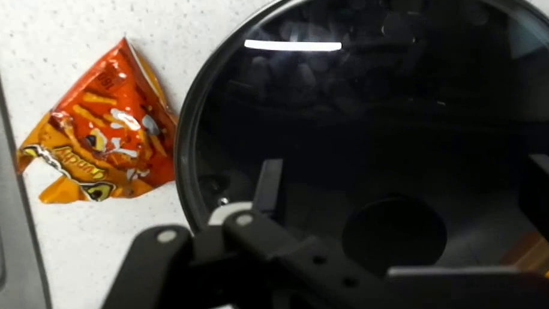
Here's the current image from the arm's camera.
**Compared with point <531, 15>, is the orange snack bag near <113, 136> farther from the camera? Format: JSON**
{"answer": true}

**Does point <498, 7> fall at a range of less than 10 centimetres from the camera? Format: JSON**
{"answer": false}

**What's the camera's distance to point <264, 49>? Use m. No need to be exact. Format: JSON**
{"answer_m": 0.27}

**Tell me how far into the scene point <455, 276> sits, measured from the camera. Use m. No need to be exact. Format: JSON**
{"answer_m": 0.09}

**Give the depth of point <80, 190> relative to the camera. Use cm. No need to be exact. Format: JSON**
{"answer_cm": 32}

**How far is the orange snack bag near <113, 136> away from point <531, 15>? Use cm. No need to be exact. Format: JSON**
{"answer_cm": 27}

